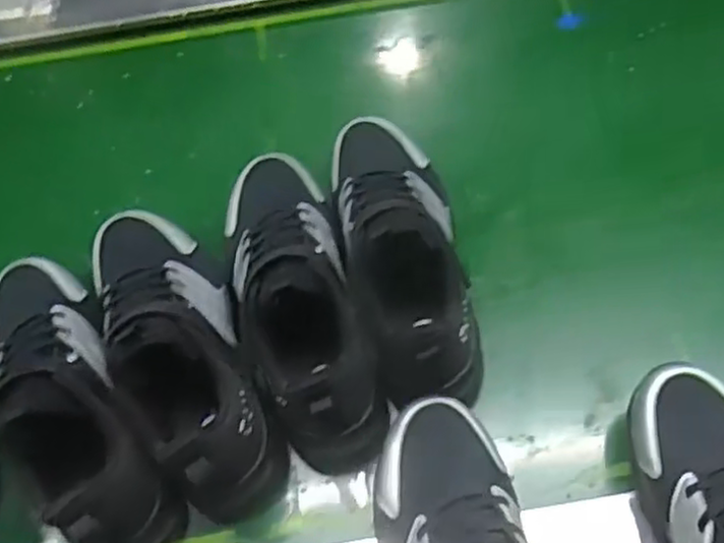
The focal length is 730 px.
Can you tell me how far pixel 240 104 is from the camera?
2.464ft

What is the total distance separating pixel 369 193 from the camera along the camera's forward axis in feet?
1.940

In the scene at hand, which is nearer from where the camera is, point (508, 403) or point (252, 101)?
point (508, 403)

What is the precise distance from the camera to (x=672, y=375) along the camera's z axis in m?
0.495

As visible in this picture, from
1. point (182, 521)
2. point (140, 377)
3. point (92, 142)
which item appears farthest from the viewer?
point (92, 142)

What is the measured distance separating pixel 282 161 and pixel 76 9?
0.348m

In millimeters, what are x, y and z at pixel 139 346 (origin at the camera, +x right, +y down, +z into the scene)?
(-146, 49, 492)

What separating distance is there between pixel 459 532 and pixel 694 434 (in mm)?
169

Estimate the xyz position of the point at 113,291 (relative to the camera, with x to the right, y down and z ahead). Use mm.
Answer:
(-198, 16, 596)

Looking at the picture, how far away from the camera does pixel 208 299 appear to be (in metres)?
0.587

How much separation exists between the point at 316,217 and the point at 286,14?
0.989ft

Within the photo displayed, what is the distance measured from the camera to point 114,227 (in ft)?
2.103

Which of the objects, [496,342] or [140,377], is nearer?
[140,377]

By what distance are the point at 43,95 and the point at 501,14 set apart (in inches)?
19.56

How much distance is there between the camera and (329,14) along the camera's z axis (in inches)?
30.79

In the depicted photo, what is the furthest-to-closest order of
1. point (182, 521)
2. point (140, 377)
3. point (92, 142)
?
point (92, 142) > point (182, 521) > point (140, 377)

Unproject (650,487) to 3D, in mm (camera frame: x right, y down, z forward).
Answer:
(195, 146, 482)

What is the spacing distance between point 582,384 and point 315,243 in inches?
9.42

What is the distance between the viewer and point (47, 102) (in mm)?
781

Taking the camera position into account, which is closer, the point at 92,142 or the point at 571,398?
the point at 571,398

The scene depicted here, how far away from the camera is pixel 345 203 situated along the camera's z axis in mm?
589

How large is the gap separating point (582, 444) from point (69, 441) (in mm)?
418

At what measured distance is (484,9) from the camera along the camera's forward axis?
2.590 feet
